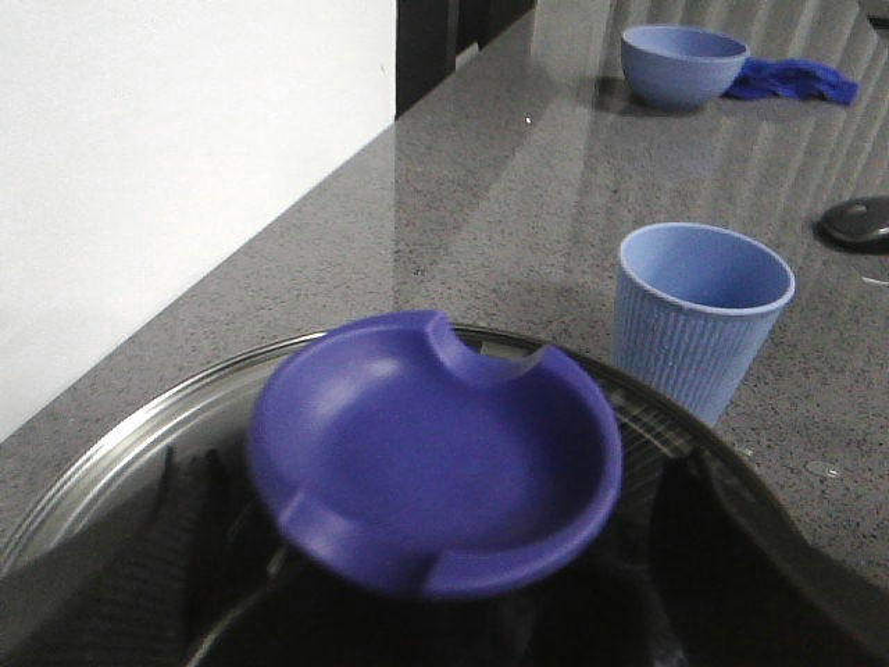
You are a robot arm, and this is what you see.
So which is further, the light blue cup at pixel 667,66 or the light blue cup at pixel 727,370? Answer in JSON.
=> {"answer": "light blue cup at pixel 667,66"}
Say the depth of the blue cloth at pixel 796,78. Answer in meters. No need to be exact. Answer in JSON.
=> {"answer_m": 0.90}
